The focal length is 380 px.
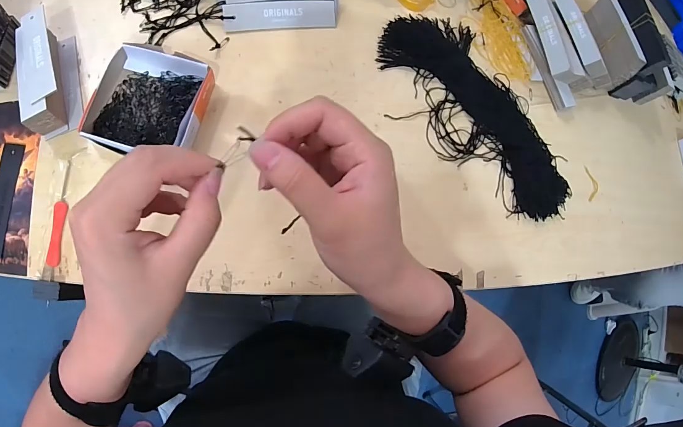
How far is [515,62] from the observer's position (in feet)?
1.519

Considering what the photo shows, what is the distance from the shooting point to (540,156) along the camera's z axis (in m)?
0.436

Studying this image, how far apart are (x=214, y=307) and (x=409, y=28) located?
42.7 centimetres

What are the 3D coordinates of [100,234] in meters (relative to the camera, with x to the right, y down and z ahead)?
(-0.108, 0.010, 0.147)

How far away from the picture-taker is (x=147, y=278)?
0.162m

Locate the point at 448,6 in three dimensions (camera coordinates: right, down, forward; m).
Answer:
(0.160, -0.271, 0.446)

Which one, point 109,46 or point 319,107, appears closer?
point 319,107

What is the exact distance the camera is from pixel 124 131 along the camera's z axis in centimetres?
31.6

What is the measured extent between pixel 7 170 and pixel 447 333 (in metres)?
0.442

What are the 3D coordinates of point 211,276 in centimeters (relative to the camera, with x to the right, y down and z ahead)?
(-11.6, 5.8, 32.5)

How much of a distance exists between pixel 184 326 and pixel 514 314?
1268 mm

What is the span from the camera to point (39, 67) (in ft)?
0.839

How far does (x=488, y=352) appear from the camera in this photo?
0.950 feet

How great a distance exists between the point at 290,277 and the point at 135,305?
0.626ft

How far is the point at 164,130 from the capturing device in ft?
1.076

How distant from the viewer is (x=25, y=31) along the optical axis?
25.7 centimetres

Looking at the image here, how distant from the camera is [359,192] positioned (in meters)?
0.193

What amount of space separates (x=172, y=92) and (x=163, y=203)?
0.578 feet

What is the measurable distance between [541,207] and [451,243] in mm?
141
